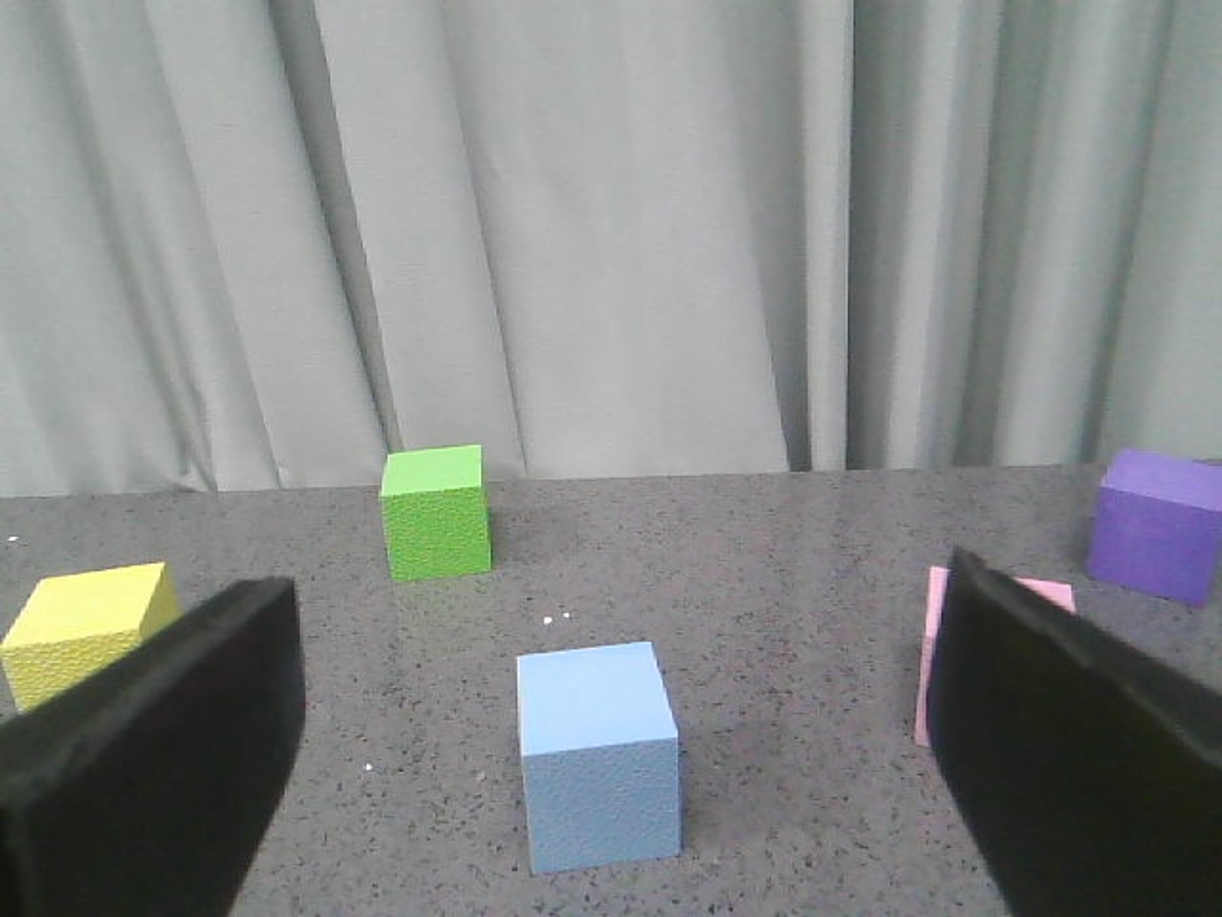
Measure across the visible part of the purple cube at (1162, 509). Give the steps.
True span ≈ 7.9 cm
Edge pixels: (1146, 590), (1173, 457)
Apparent span = √((1173 - 1146)² + (590 - 457)²) = 136 px
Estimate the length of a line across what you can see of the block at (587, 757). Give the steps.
True span ≈ 5.8 cm
Edge pixels: (521, 764), (675, 749)
Apparent span = √((675 - 521)² + (764 - 749)²) = 155 px
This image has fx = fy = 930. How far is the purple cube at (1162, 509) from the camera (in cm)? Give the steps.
Distance = focal length · true span / apparent span = 930 · 7.9 / 136 = 54.0 cm
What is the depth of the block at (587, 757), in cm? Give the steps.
Distance = focal length · true span / apparent span = 930 · 5.8 / 155 = 34.8 cm
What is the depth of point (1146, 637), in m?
0.494
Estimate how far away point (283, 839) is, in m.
0.396
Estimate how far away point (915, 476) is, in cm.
67.9
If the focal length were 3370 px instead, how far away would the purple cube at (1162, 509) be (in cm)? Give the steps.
Distance = focal length · true span / apparent span = 3370 · 7.9 / 136 = 195.8 cm
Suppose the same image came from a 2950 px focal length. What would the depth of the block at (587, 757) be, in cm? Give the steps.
Distance = focal length · true span / apparent span = 2950 · 5.8 / 155 = 110.4 cm
